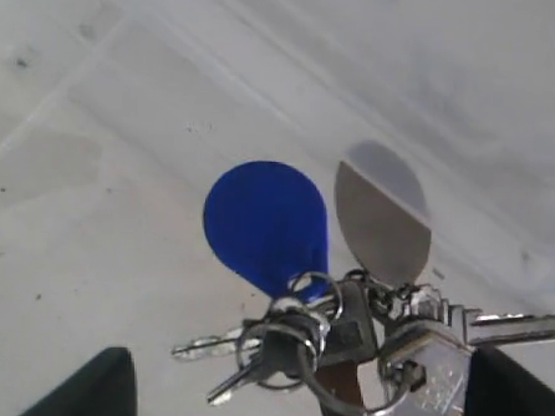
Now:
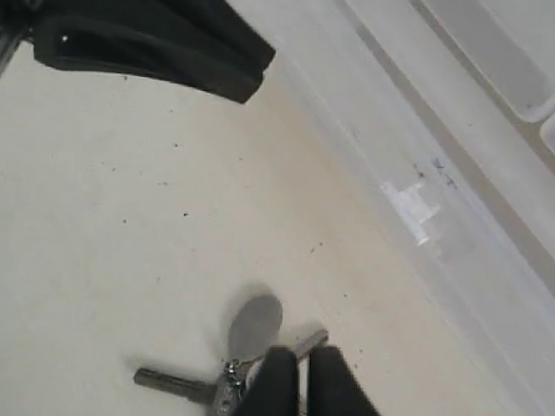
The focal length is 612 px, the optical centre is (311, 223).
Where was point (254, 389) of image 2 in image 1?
on the gripper
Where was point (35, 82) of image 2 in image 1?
out of view
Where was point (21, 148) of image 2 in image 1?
out of view
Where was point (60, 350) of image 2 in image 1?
out of view
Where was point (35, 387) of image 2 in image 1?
out of view
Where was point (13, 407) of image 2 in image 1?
out of view
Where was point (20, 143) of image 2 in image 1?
out of view
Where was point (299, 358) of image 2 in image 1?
on the gripper
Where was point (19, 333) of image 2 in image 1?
out of view
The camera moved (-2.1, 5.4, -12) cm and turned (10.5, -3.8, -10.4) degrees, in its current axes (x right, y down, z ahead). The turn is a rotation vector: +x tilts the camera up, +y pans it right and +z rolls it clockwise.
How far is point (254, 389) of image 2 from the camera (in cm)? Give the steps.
In image 1: it moves with the camera, so can't triangulate
Depth by eye ≈ 9.7 cm
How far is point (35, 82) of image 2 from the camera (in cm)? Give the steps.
In image 1: out of view, so can't triangulate
Depth by eye ≈ 36.7 cm
